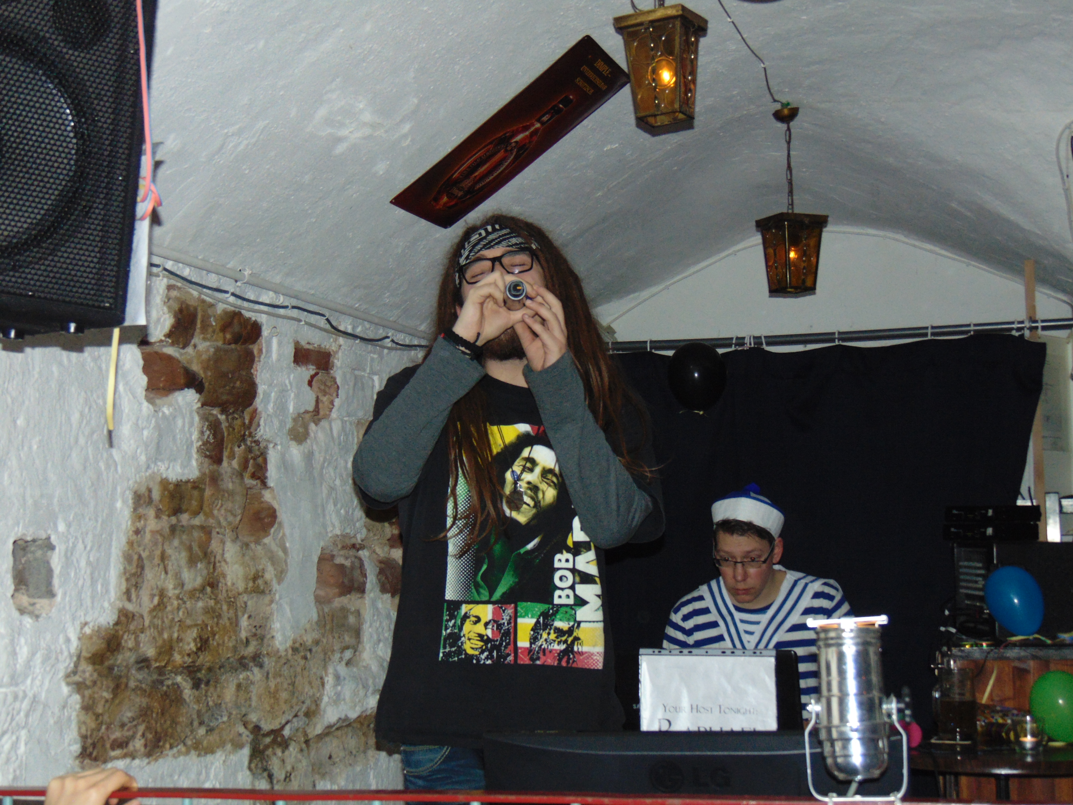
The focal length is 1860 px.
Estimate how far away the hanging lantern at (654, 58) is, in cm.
369.3
